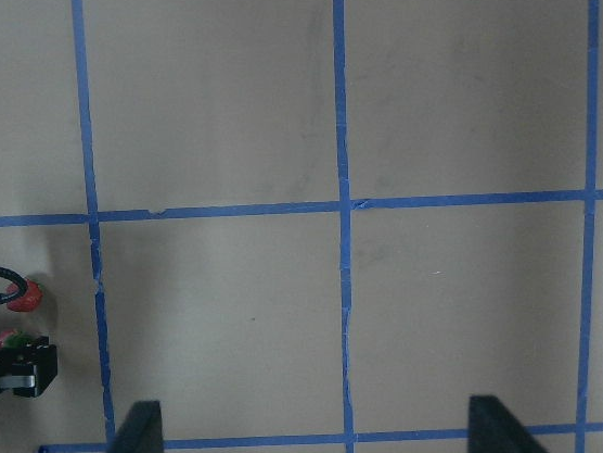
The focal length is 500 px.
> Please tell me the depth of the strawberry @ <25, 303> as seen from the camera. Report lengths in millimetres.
467 mm.
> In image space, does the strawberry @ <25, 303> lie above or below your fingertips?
Above.
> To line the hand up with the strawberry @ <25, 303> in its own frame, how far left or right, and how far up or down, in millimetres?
246 mm left, then 43 mm down.
